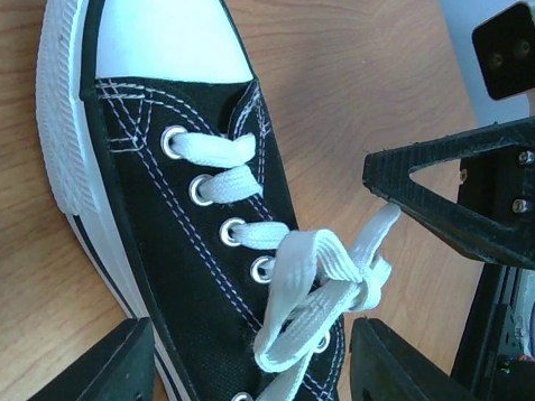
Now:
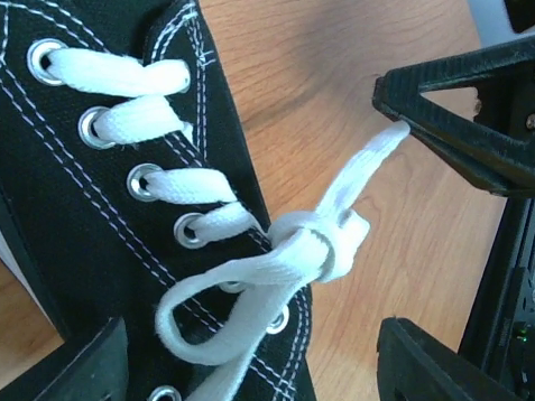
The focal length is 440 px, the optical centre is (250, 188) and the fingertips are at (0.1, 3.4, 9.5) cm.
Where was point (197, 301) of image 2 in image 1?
[264, 324]
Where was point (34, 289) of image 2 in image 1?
[150, 312]
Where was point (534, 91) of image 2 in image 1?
[519, 175]
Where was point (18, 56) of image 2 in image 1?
[155, 138]
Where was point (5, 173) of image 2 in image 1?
[139, 224]
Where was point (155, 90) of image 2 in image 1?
[241, 161]
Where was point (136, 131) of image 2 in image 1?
[231, 194]
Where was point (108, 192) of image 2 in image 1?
[205, 238]
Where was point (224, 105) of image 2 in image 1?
[277, 167]
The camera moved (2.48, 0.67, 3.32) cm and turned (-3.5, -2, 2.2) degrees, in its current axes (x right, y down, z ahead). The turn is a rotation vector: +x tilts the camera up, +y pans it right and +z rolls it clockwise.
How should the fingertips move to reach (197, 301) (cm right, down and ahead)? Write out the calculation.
In image 1: (264, 324)
Lens distortion: small
Corrected for the turn = (264, 324) rotated by (3.5, 2, -2.2) degrees = (284, 294)
Shift in x = 284 - 197 = 87 px
Pixels from centre = 284 - 250 = 34 px
Depth = (focal length * move right - pixels from centre * move ahead) / shift = (440 * 2.48 - 34 * 3.32) / 87 = (1091.2 - 112.88) / 87 = 978.32 / 87 = 11.2 cm
Right of the camera = (x - centre x) * depth / focal length = (197 - 250) * 11.2 / 440 = -1.3 cm
Down from the camera = (y - centre y) * depth / focal length = (301 - 188) * 11.2 / 440 = 2.9 cm
From the fingertips = (right, down, depth) - fingertips = (-1.3, 2.9, 11.2) - (0.1, 3.4, 9.5) = (-1.4, -0.5, 1.7) cm
Between the fingers? no
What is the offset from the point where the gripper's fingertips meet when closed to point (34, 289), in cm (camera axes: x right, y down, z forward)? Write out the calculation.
In image 1: (150, 312)
Lens distortion: small
Corrected for the turn = (150, 312) rotated by (3.5, 2, -2.2) degrees = (172, 286)
Shift in x = 172 - 34 = 138 px
Pixels from centre = 172 - 250 = -78 px
Depth = (focal length * move right - pixels from centre * move ahead) / shift = (440 * 2.48 - (-78) * 3.32) / 138 = (1091.2 - (-258.96)) / 138 = 1350.16 / 138 = 9.8 cm
Right of the camera = (x - centre x) * depth / focal length = (34 - 250) * 9.8 / 440 = -4.8 cm
Down from the camera = (y - centre y) * depth / focal length = (289 - 188) * 9.8 / 440 = 2.2 cm
From the fingertips = (right, down, depth) - fingertips = (-4.8, 2.2, 9.8) - (0.1, 3.4, 9.5) = (-4.9, -1.2, 0.3) cm
Between the fingers? maybe
